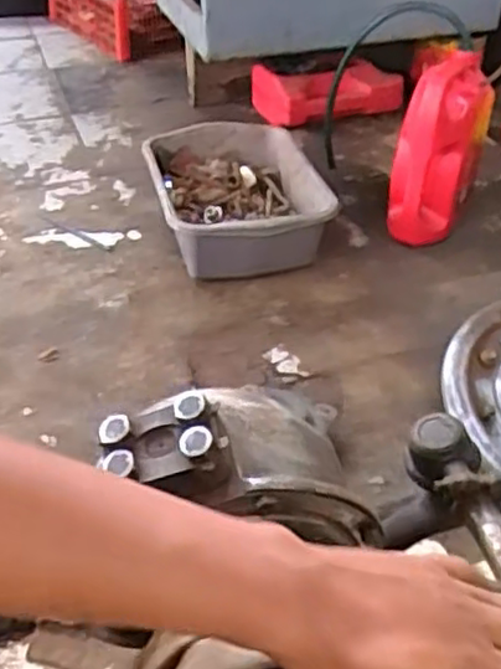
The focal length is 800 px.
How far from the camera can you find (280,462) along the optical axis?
0.483 meters

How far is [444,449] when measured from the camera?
526 mm

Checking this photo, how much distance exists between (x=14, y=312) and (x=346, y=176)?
26.15 inches

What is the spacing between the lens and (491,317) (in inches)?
40.26

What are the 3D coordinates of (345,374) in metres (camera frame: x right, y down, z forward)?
(0.127, 0.052, 1.072)

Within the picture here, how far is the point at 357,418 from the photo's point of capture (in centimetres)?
101.1

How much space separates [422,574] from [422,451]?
0.162 m

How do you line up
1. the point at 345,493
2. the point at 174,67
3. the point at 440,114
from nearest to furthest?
the point at 345,493 → the point at 440,114 → the point at 174,67

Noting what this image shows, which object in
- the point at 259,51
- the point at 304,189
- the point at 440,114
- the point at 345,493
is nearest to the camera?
the point at 345,493

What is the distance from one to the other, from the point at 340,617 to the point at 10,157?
125.0cm

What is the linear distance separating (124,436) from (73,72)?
1432mm

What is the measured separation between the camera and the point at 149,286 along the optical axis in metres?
1.181

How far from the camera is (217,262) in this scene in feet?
3.804

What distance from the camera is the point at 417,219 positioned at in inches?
49.69

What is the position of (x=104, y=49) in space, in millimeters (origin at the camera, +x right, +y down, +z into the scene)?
(-340, -665, 1823)

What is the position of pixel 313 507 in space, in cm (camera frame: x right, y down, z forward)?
(3.6, 9.8, 46.0)

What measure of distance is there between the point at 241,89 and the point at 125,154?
294 millimetres

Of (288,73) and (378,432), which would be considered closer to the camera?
(378,432)

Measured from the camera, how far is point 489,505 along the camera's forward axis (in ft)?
1.629

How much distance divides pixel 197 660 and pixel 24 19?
1779 mm

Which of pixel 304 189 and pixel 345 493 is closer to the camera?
pixel 345 493

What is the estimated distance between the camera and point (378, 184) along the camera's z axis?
1413 mm

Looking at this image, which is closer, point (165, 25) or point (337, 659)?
point (337, 659)
